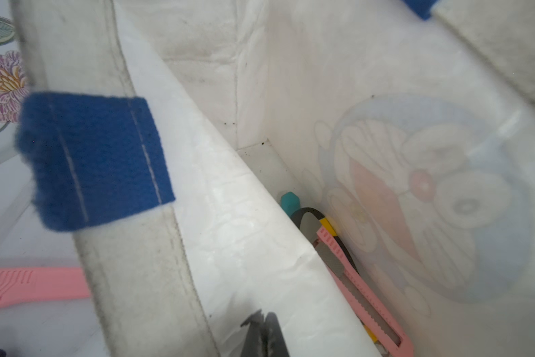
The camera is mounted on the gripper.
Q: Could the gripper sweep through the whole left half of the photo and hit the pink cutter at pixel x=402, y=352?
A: No.
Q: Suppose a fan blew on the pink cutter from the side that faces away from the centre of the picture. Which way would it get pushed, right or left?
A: Left.
